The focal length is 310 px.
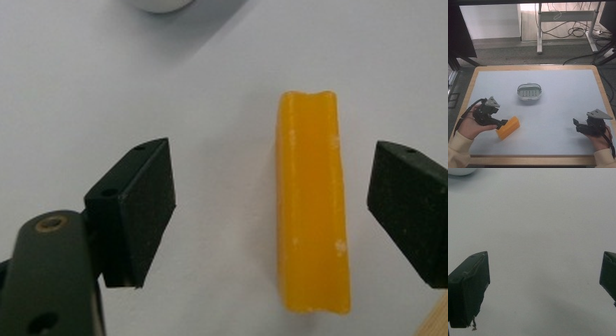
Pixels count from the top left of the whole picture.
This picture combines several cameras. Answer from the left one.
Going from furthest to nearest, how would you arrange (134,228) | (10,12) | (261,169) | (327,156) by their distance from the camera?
(10,12) > (261,169) > (327,156) > (134,228)

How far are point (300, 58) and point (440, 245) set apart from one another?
198 millimetres

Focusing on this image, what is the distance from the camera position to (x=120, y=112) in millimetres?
242

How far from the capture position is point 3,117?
249 mm

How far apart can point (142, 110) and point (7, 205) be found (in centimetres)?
11.3

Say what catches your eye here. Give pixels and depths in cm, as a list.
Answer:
- orange block (313, 205): 14.6 cm

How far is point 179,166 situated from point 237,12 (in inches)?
5.32

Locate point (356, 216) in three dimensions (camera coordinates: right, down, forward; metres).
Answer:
(0.090, 0.033, 0.205)

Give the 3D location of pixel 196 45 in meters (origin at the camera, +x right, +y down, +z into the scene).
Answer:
(-0.021, -0.097, 0.251)

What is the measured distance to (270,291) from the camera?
0.20 meters

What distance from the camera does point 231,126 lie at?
23.1 cm

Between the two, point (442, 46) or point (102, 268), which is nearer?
point (102, 268)

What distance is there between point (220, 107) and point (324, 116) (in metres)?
0.10

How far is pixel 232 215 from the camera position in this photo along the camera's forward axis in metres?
0.21

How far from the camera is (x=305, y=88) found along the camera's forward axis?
0.23 metres

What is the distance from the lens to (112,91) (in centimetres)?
24.7

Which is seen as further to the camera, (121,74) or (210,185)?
(121,74)

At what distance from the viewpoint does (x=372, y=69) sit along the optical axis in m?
0.23
